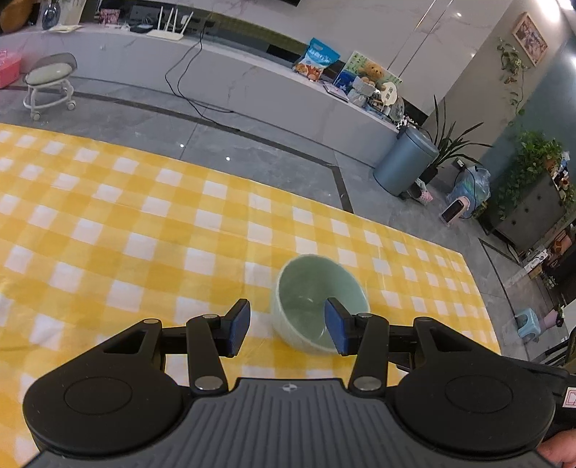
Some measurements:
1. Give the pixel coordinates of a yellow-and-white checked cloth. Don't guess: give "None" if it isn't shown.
[125, 223]
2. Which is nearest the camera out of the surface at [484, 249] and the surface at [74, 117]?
The surface at [74, 117]
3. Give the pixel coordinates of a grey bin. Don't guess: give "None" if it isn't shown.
[405, 161]
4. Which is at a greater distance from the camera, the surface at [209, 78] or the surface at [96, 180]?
The surface at [209, 78]
